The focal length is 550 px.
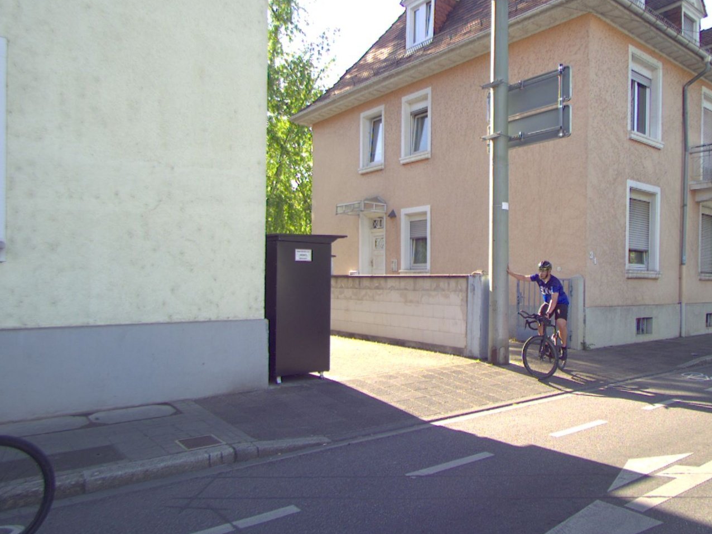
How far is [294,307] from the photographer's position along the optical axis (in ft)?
24.8

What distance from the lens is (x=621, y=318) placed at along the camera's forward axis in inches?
489

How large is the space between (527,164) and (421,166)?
382cm

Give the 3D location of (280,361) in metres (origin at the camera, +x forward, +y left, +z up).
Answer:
(7.48, 1.00, -1.22)

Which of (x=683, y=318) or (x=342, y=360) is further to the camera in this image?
(x=683, y=318)

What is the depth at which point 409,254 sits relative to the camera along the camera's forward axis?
16877 mm

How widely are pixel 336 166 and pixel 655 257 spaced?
10972 mm

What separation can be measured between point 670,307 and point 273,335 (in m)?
11.3

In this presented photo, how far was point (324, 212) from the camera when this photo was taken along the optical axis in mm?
20599

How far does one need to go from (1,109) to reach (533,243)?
1053 cm

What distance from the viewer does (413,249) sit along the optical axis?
666 inches

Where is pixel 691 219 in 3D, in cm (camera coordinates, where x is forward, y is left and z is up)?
(1470, -932, 129)

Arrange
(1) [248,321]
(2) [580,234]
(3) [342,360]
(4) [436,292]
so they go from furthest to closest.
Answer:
(2) [580,234] > (4) [436,292] > (3) [342,360] > (1) [248,321]

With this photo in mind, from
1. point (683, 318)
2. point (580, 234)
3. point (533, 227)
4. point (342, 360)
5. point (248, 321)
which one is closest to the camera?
point (248, 321)

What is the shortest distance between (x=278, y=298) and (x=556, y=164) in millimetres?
7986

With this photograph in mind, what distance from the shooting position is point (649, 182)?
13.2 meters

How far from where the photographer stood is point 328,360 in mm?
9476

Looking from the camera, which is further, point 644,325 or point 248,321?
point 644,325

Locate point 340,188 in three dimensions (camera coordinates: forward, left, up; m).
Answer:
(19.81, 0.54, 2.65)

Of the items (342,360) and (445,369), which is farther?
(342,360)

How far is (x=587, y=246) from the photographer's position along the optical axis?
38.7 ft

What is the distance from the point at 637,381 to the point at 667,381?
17.2 inches

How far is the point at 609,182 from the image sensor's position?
40.0 feet
